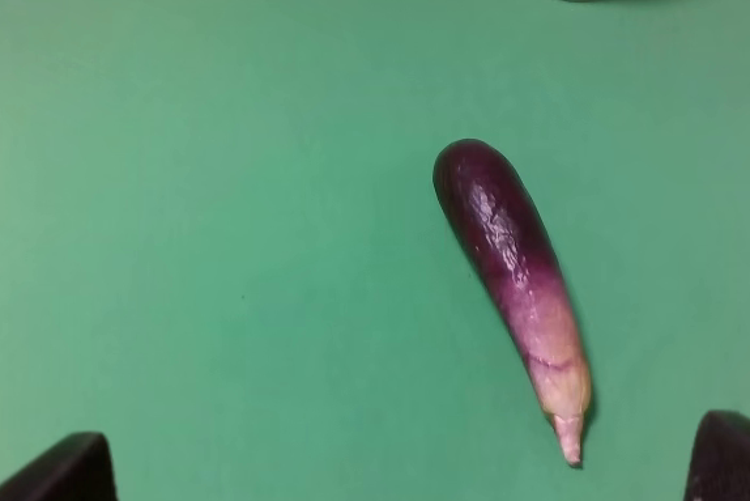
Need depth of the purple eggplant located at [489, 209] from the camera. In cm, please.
around 32.7 cm
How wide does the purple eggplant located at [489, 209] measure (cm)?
around 2.9 cm
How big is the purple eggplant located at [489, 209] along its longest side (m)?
around 0.125 m
